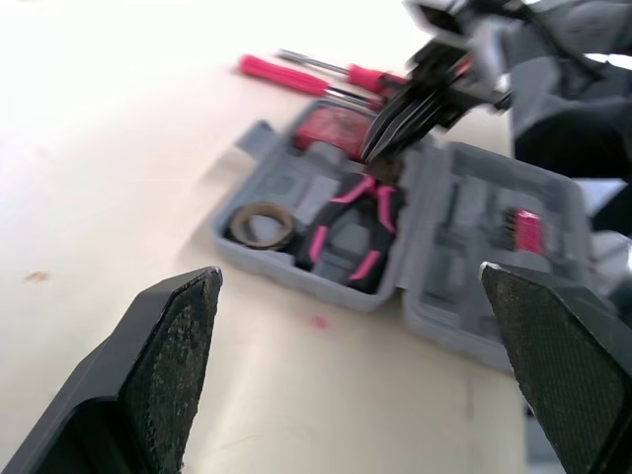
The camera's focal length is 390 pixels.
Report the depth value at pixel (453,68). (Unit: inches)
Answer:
Approx. 10.3 in.
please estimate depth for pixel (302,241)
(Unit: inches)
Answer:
Approx. 9.7 in.
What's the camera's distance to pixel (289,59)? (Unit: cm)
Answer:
Approx. 42.1 cm.
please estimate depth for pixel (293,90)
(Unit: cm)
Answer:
Approx. 38.4 cm.
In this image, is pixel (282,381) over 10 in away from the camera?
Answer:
No.
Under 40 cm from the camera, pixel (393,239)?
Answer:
Yes.
